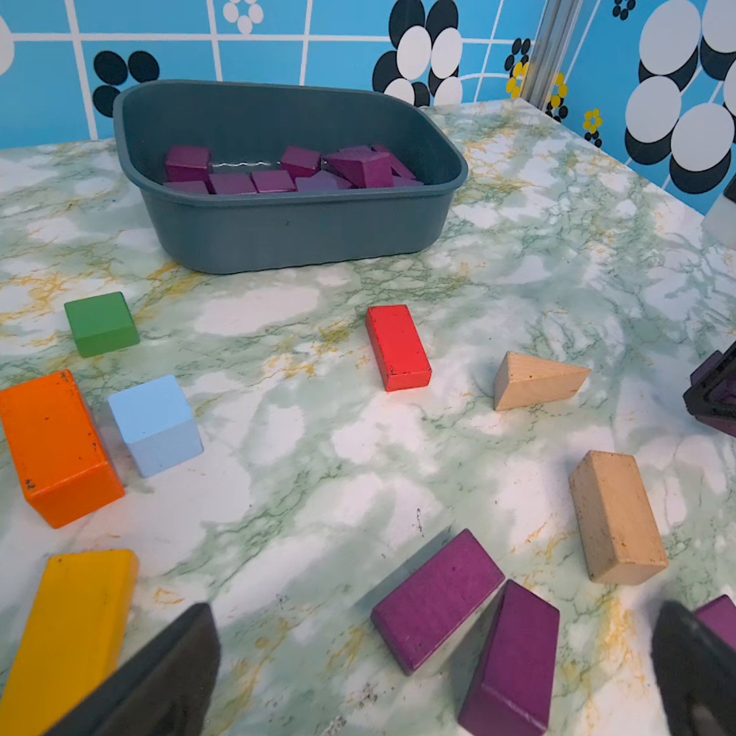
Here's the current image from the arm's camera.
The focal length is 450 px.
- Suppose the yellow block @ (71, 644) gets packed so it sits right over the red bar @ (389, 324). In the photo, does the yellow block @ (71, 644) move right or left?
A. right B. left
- A.
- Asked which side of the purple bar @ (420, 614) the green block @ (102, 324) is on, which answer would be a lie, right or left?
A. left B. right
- B.
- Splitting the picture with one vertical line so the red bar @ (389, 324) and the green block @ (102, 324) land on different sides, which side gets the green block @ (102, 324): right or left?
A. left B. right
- A.
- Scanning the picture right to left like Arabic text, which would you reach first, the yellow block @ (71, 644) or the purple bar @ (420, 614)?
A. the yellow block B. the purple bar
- B.
